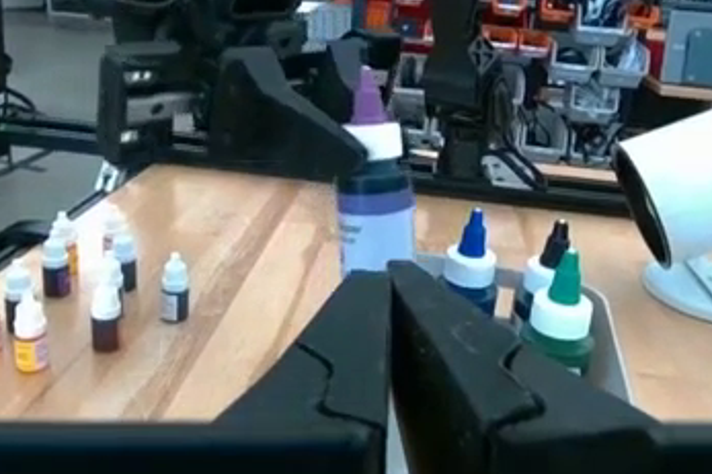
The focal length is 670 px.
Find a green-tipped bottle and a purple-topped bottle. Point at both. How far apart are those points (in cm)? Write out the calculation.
Green-tipped bottle: pixel (557, 333), depth ≈ 30.8 cm
Purple-topped bottle: pixel (374, 191), depth ≈ 28.9 cm
Difference across the image ≈ 10.9 cm
Depth difference = 30.8 − 28.9 = 1.9 cm
Distance = √(difference across the image² + depth difference²) = √(10.9² + 1.9²) = 11.1 cm
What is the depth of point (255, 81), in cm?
29.4
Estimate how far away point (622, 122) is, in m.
2.188
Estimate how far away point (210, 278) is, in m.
0.526
